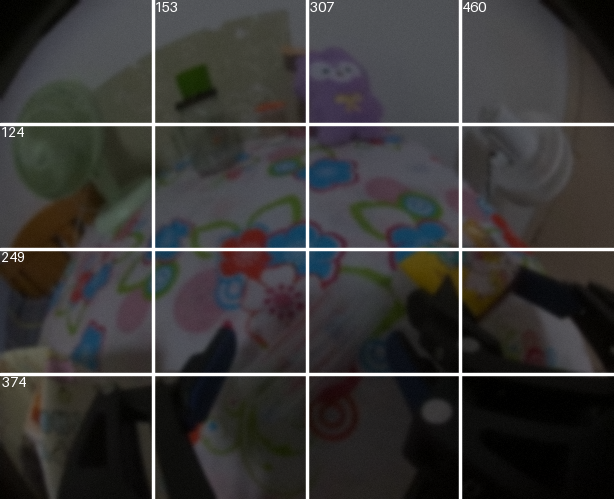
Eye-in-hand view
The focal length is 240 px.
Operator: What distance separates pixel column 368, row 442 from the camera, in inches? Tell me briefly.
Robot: Around 4.1 inches.
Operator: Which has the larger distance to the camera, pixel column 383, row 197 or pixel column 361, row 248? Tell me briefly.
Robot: My answer is pixel column 383, row 197.
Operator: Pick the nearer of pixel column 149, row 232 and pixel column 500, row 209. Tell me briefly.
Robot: Pretty sure it's pixel column 149, row 232.
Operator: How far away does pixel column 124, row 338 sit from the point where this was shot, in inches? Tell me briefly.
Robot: I'd say 6.6 inches.
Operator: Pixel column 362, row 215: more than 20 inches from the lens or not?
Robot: no
